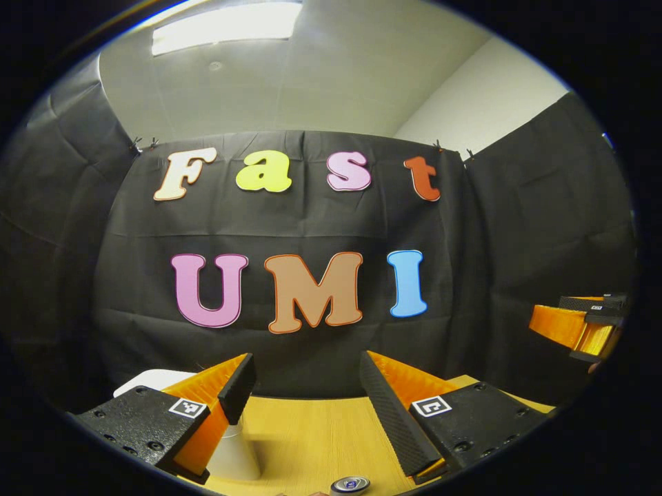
Which is closer: pixel <306, 164>, pixel <172, 237>?
pixel <172, 237>

How far from pixel <172, 237> is pixel <306, 164> in cm? Roughly is fine. Leave out the unit.
67

How far do you reckon pixel <443, 156> is from pixel <401, 249> in cm? Roughly is fine. Leave out the unit.
65

